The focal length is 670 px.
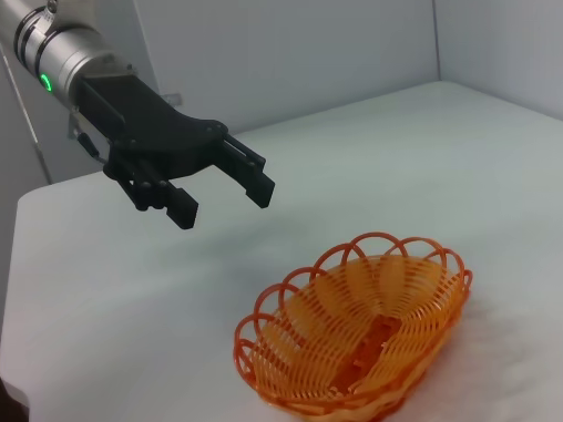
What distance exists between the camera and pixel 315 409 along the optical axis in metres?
0.354

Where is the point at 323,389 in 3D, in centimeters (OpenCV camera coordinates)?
(2.5, 10.7, 40.5)

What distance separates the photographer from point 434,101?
0.869 meters

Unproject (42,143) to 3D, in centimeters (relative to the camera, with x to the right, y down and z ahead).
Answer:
(-40.0, -11.4, 115.9)

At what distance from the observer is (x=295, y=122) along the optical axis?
2.975ft

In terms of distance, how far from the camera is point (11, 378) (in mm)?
493

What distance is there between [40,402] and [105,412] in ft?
0.177

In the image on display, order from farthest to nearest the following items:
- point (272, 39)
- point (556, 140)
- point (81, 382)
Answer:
point (272, 39) → point (556, 140) → point (81, 382)

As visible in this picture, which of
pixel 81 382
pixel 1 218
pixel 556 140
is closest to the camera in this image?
pixel 81 382

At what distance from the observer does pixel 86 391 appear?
459 mm

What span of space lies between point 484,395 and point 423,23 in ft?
2.171

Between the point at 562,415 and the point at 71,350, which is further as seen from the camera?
the point at 71,350

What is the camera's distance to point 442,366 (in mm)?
406

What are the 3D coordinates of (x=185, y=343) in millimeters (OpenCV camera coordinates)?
(-68, 95, 484)

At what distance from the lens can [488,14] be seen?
80.3 cm

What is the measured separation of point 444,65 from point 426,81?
0.034m

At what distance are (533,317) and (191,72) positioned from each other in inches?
22.77

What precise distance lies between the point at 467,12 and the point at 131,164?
0.575 meters

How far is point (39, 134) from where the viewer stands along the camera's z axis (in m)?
1.153

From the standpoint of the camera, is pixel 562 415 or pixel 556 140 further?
pixel 556 140

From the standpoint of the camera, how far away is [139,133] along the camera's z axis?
437mm

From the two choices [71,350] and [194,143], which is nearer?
[194,143]

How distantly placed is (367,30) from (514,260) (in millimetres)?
502
